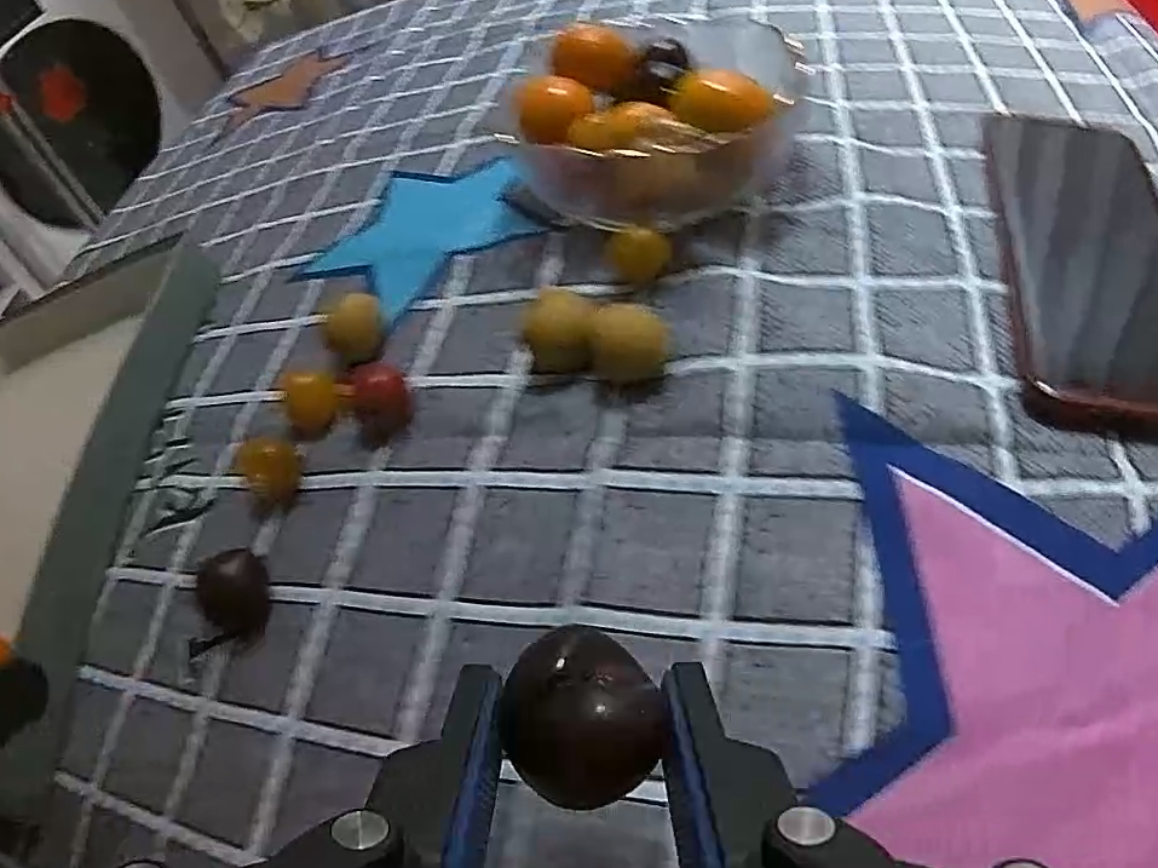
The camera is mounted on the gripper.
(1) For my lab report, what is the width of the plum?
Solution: Just about 2.6cm.
